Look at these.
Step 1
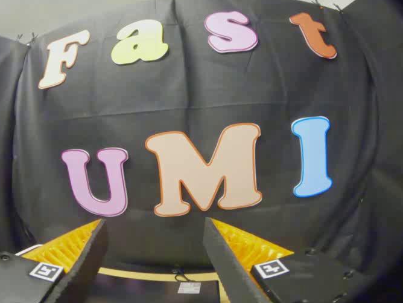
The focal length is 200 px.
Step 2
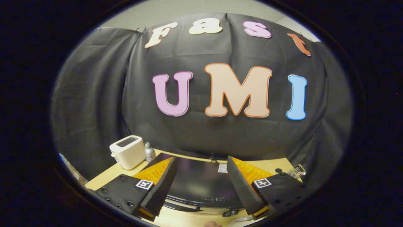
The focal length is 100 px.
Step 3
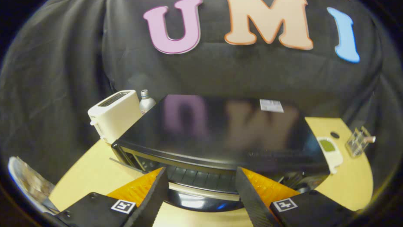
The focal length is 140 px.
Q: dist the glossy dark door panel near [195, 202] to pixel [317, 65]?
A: 27.6 inches
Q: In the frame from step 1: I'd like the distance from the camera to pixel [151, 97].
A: 25.5 inches
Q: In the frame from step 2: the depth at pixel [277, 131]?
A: 20.6 inches
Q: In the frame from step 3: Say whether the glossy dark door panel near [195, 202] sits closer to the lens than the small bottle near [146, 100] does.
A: Yes
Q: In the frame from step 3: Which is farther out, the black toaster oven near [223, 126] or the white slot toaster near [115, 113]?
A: The white slot toaster
